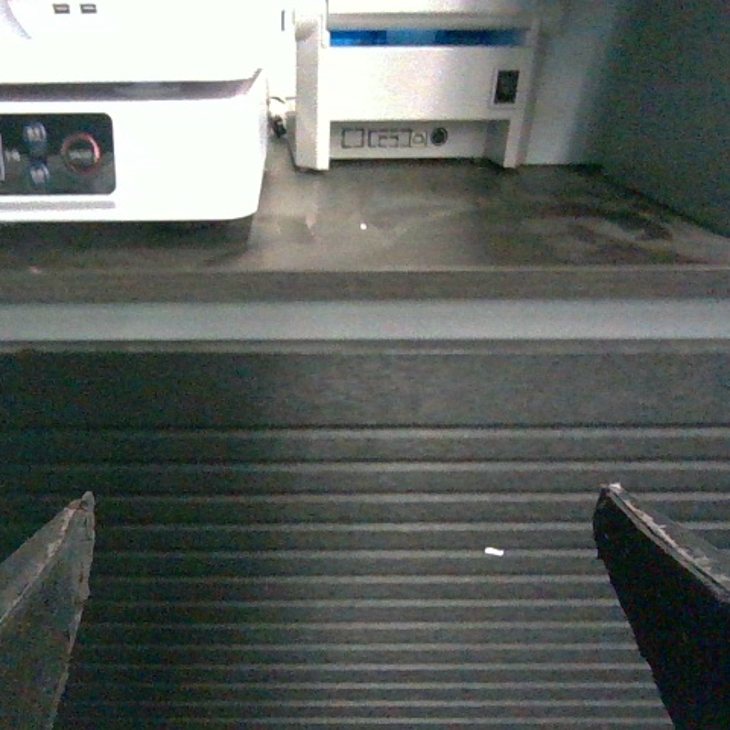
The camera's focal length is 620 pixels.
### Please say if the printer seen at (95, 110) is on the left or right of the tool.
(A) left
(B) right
(A)

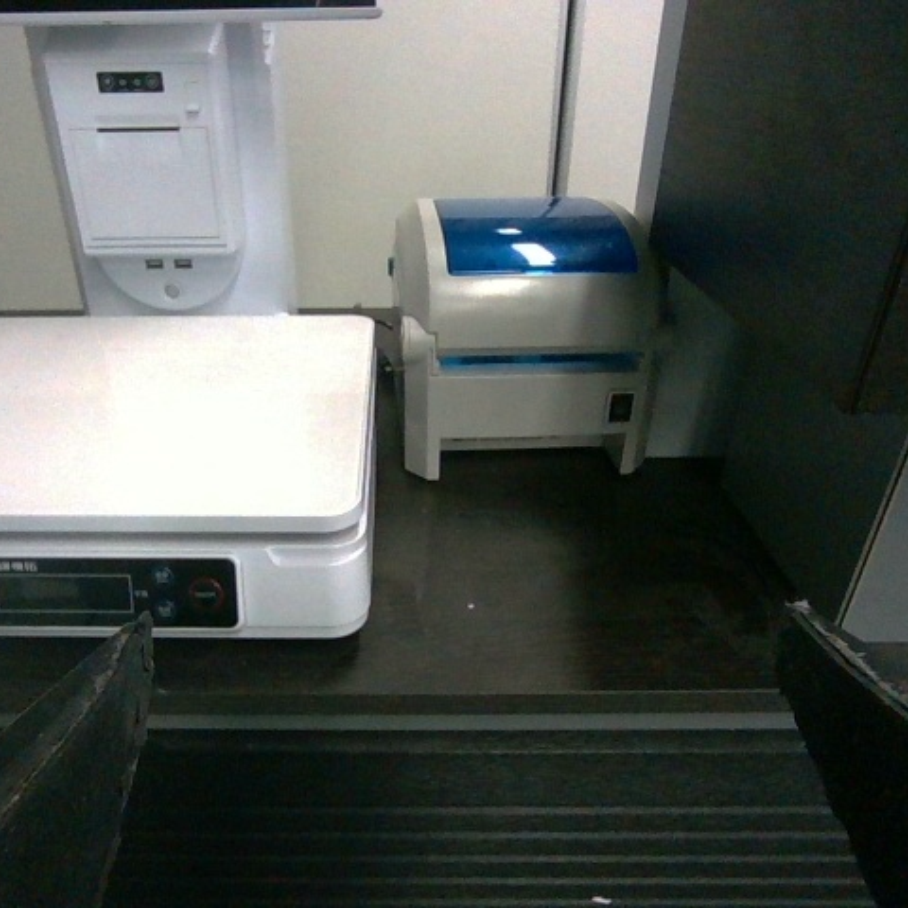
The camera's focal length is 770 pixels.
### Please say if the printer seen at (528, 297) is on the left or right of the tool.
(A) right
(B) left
(A)

